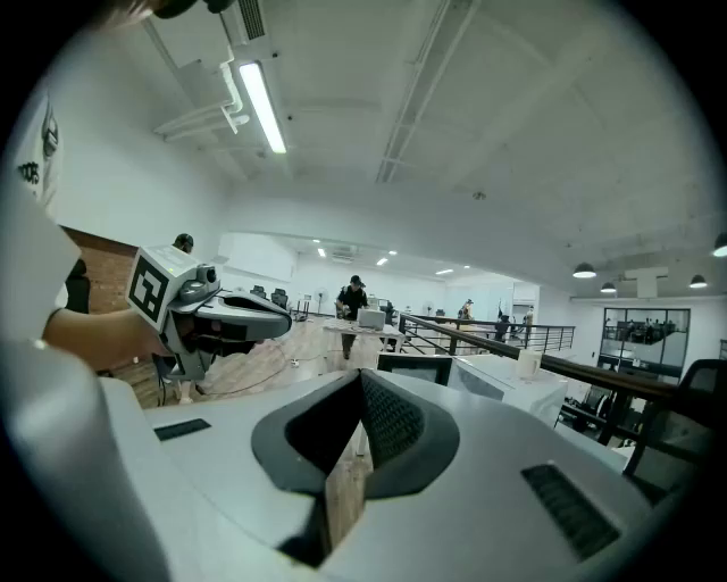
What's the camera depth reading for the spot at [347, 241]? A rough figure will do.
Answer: ~302 cm
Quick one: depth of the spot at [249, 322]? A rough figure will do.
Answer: ~17 cm
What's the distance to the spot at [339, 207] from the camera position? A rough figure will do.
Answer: ~293 cm
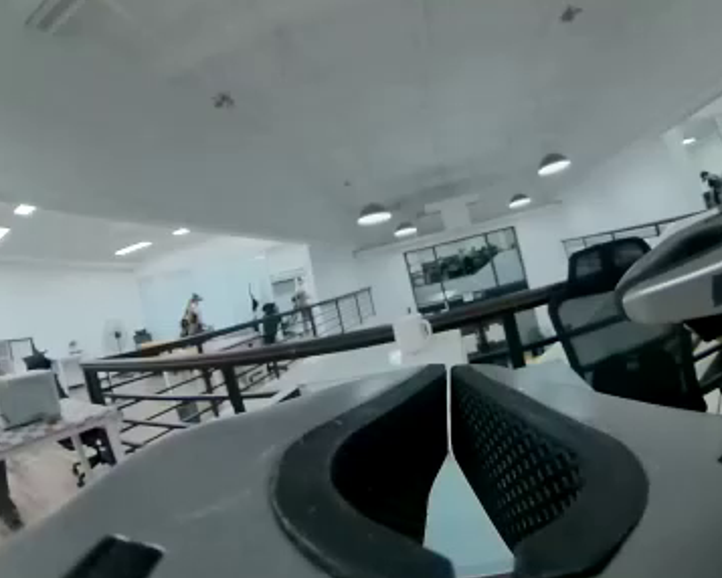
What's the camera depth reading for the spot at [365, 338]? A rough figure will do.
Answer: ~147 cm
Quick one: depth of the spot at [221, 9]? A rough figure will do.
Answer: ~173 cm
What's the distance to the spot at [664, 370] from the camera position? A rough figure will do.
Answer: ~79 cm
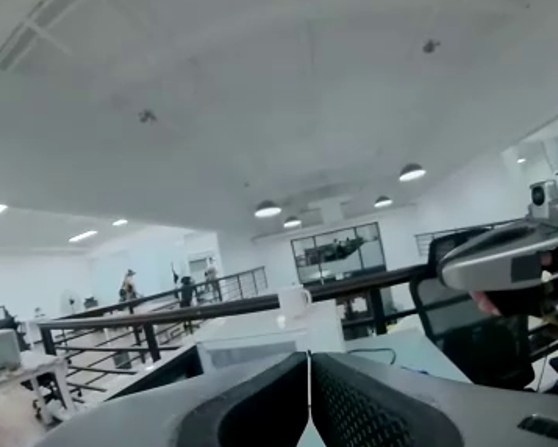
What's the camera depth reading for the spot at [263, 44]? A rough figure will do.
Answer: ~219 cm
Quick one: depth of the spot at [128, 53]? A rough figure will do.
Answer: ~191 cm
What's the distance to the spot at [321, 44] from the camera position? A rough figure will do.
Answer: ~222 cm
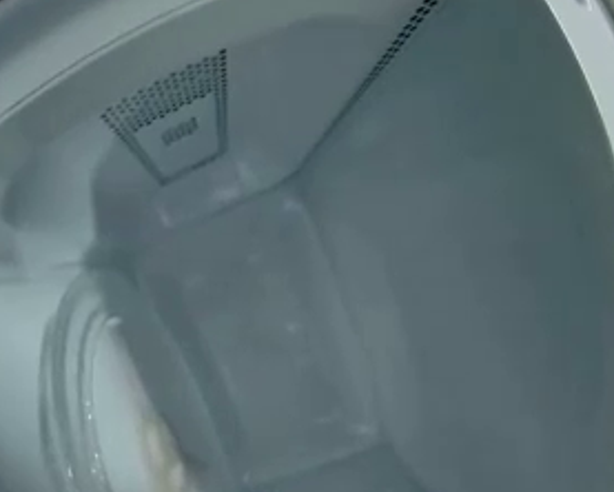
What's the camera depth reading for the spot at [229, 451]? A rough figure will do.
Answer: ~29 cm
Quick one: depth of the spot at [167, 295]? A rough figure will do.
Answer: ~28 cm
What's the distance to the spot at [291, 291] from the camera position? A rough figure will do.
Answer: ~31 cm
